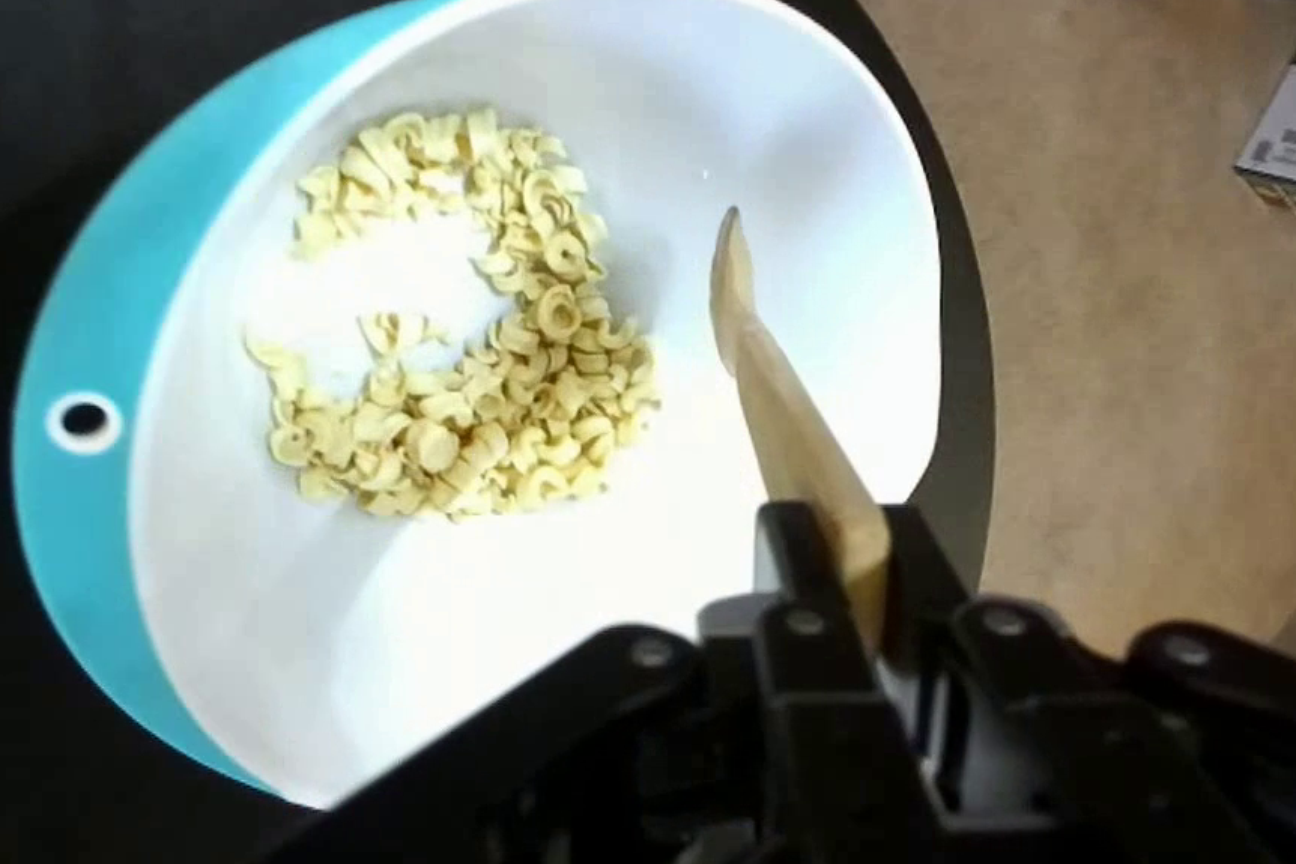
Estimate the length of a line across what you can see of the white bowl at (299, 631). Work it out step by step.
Real size ≈ 27.9 cm
Edges: (28, 558), (909, 138)
Size in the image = sqrt((909 - 28)^2 + (558 - 138)^2) = 976 px
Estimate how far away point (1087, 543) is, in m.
2.239
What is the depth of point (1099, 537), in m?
2.264
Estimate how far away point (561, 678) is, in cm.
11.6
